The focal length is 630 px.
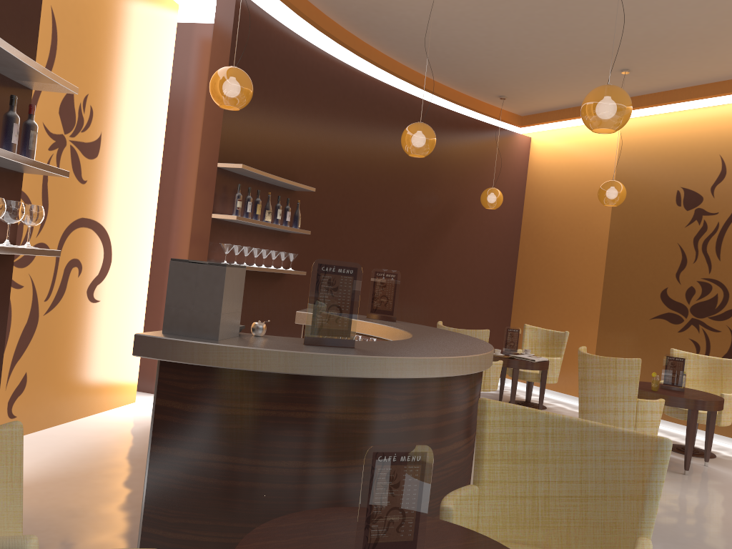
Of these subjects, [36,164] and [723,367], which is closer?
[36,164]

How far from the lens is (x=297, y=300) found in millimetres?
6872

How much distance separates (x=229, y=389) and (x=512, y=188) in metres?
7.54

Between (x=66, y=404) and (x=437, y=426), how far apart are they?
3.34m

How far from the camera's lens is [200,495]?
9.04 feet

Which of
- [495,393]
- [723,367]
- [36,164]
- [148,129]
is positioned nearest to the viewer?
[36,164]

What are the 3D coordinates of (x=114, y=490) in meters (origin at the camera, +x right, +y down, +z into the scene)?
(-1.51, 1.30, 3.81)

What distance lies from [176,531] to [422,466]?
1.52m

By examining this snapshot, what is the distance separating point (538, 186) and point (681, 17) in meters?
4.05

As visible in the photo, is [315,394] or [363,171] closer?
[315,394]

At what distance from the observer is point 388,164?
791cm

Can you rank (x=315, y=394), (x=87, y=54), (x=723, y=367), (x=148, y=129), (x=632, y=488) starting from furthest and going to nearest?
(x=723, y=367)
(x=148, y=129)
(x=87, y=54)
(x=315, y=394)
(x=632, y=488)

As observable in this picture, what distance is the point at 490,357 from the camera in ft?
12.0

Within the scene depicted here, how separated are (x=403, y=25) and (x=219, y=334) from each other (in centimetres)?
468

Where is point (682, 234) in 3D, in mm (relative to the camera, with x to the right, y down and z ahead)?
(3813, -487, 7643)

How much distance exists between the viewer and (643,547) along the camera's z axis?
2084mm

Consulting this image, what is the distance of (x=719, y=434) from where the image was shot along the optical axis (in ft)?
23.3

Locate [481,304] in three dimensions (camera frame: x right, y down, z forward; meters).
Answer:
(1.69, 0.45, 9.30)

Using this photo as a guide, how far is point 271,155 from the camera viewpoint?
6.26 metres

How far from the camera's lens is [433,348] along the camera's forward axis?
11.4 ft

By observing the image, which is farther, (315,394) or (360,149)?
(360,149)

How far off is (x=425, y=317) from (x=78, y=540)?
19.6 feet

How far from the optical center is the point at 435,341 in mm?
3885
